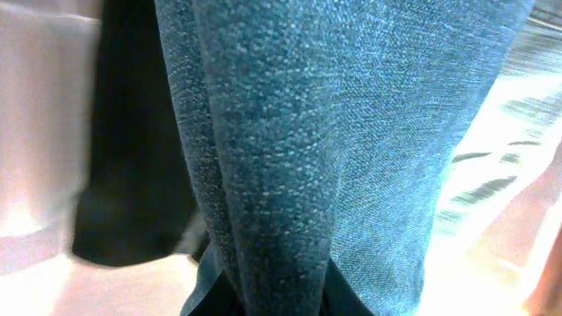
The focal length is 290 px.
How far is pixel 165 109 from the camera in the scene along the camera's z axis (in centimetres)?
16.0

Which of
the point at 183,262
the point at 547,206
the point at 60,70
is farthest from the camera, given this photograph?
the point at 547,206

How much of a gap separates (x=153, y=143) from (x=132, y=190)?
0.032 metres

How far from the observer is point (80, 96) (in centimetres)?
15.4

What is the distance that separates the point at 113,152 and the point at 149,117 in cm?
3.0

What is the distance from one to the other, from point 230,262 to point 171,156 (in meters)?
0.114

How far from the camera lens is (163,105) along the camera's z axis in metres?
0.159

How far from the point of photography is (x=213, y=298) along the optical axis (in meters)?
0.062

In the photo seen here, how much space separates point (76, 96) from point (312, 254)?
0.154 m

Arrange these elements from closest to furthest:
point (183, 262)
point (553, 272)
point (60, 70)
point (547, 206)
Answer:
point (60, 70) → point (183, 262) → point (547, 206) → point (553, 272)

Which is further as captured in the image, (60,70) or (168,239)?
(168,239)

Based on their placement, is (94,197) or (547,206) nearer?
(94,197)

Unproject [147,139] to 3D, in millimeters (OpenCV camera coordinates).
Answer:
(-75, -10, 164)

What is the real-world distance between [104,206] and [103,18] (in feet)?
0.339

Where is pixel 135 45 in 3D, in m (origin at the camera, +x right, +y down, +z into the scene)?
(-0.074, -0.057, 0.148)

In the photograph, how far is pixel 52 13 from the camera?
134 mm

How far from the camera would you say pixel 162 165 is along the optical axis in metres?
0.171

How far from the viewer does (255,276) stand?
6.7 cm

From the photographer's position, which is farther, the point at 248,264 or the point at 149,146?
the point at 149,146

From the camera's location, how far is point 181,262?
20.9 cm

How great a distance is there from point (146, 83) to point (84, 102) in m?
0.036

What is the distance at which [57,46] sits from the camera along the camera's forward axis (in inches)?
5.49

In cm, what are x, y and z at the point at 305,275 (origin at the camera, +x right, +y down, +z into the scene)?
(0.6, 2.7, 6.7)
